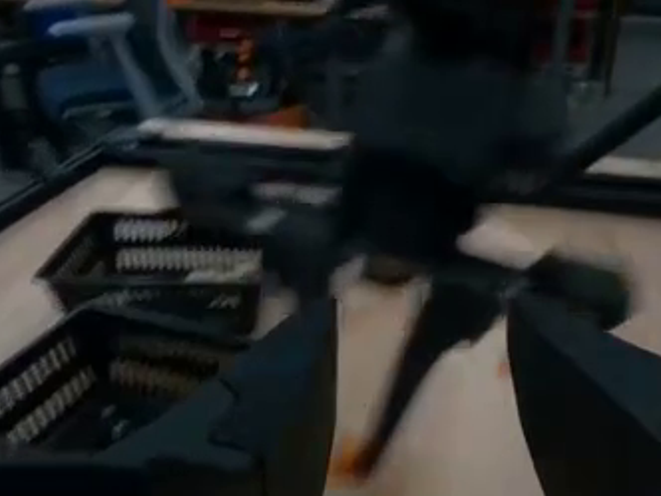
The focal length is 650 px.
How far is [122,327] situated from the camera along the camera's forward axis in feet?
1.35

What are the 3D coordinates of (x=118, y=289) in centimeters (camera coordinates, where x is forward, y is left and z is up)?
(44.8, 14.2, -2.8)

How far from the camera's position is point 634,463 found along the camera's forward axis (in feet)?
0.22

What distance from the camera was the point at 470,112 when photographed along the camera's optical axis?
8.20 inches

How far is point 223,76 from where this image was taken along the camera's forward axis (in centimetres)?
262.0

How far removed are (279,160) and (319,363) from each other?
2.214ft

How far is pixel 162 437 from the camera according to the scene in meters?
0.06

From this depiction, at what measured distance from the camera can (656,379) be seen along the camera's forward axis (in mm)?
73

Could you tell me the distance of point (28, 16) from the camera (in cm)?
256.5

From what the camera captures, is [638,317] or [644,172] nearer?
[638,317]

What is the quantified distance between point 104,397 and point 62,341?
4.6 centimetres

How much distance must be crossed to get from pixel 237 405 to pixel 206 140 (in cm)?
76.8

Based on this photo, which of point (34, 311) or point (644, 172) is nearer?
point (34, 311)

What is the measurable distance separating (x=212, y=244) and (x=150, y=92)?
181.8 cm

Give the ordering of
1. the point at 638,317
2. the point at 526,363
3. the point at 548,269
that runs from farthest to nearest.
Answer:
the point at 638,317, the point at 548,269, the point at 526,363

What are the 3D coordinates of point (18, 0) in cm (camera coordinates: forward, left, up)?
(292.0, 138.4, 110.3)

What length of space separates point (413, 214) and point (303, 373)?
0.17 m

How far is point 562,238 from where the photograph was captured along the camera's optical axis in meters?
0.61

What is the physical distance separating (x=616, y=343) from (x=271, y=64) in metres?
2.73

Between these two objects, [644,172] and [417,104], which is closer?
[417,104]

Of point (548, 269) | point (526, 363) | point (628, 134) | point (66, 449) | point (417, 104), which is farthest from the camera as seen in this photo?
point (628, 134)

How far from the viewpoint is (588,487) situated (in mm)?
78

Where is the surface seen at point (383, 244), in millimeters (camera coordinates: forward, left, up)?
(248, -21, 2)
